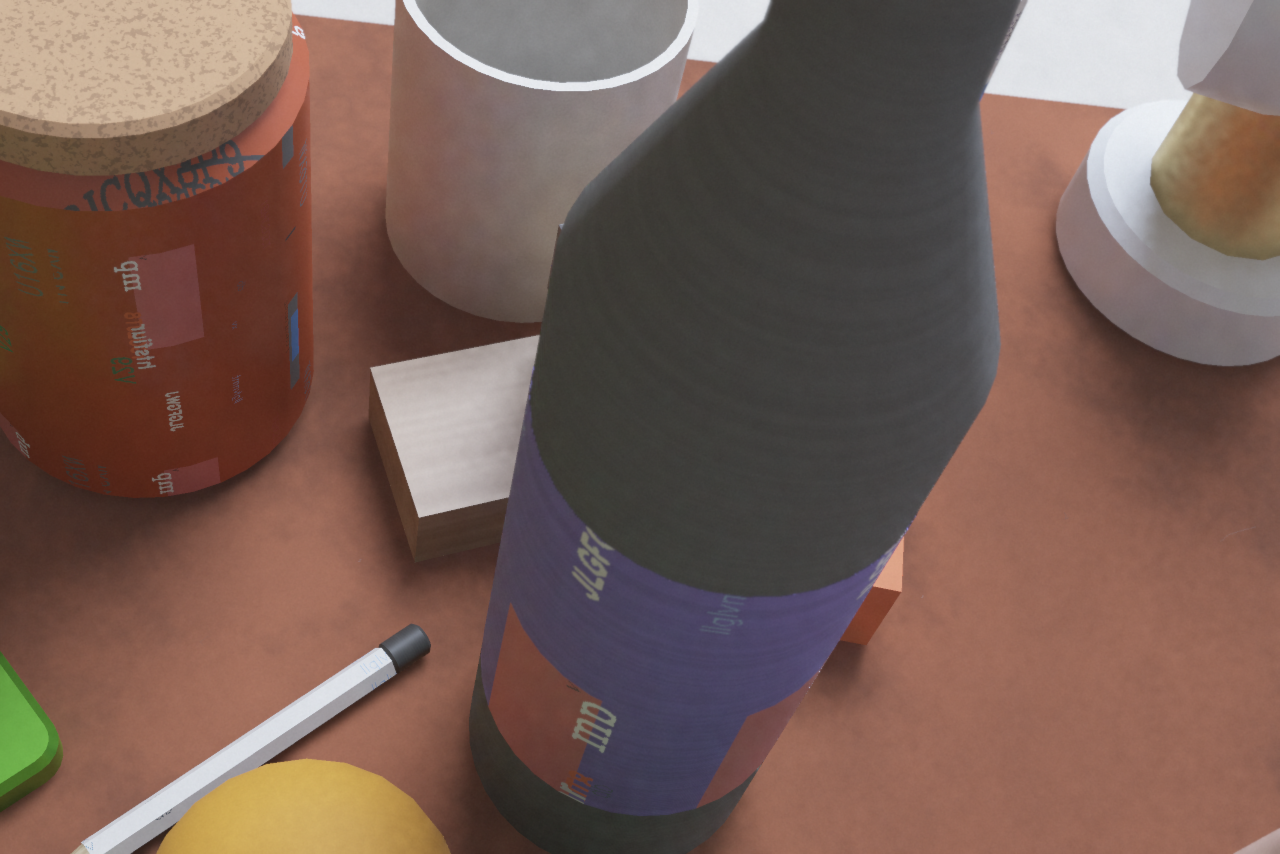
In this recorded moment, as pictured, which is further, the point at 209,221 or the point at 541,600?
the point at 209,221

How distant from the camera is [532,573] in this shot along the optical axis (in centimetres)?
30.1

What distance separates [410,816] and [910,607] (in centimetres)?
17.2

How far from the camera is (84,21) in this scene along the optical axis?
12.79 inches

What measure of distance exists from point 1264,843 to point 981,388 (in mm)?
82

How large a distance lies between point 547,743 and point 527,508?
0.243 feet

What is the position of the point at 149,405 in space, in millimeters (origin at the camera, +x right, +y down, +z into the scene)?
(-121, -5, 384)

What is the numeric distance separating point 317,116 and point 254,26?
18.3 centimetres

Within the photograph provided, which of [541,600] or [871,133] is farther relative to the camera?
[541,600]

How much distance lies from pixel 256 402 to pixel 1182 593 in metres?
0.274

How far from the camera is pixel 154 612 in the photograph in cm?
40.8

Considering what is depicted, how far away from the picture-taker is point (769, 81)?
210 mm

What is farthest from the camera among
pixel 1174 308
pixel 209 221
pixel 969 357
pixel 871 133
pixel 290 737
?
pixel 1174 308

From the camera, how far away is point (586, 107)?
15.96 inches

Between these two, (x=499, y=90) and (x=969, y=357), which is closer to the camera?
(x=969, y=357)

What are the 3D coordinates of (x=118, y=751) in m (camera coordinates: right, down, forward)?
(-0.129, 0.081, 0.386)

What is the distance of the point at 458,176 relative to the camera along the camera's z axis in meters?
0.432

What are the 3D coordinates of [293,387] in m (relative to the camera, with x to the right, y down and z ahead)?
(-0.095, -0.011, 0.425)

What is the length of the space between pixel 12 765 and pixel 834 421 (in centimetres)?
23.8

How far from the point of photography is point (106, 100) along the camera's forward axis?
314 mm

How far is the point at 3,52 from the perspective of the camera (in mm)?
317

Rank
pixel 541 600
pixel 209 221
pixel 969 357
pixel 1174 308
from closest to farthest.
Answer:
pixel 969 357
pixel 541 600
pixel 209 221
pixel 1174 308

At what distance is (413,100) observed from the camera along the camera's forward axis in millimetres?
425
